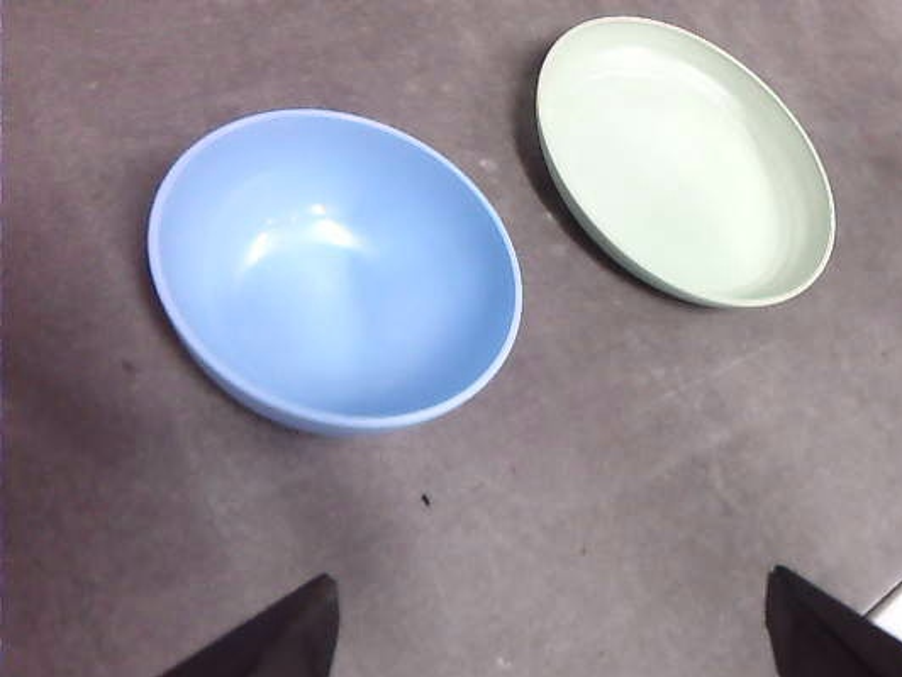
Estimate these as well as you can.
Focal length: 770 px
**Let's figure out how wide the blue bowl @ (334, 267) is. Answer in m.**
0.139

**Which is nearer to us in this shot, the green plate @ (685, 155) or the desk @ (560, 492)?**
desk

